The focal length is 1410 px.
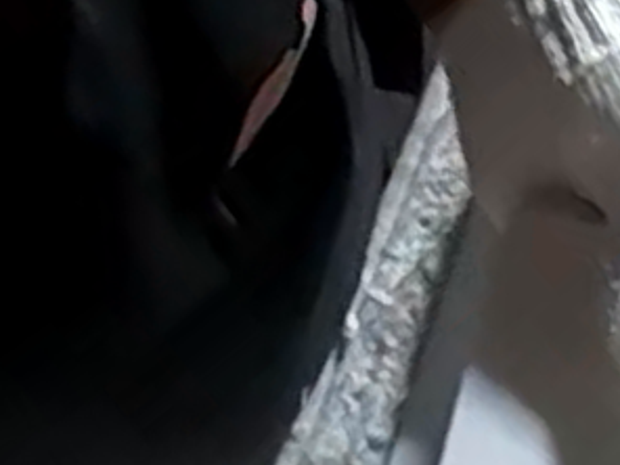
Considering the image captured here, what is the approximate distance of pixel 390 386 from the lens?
0.547 metres

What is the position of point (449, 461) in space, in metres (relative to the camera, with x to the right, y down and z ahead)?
(0.034, 0.056, 0.346)

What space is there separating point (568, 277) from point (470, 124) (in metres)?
0.054

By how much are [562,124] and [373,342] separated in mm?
209

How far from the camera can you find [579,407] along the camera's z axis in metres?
0.367

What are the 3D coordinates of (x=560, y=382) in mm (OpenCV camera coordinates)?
(66, 40, 372)

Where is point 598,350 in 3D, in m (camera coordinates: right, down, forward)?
(0.075, 0.031, 0.363)

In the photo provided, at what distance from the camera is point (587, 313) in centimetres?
36.6

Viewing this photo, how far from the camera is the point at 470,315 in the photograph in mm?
545

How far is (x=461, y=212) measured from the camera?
1.900ft

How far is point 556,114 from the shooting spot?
36.8 centimetres

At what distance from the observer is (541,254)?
378 millimetres

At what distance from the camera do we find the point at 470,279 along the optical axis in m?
0.556

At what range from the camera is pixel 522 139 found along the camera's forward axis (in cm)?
38.2

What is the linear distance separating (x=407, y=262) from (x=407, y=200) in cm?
3.1
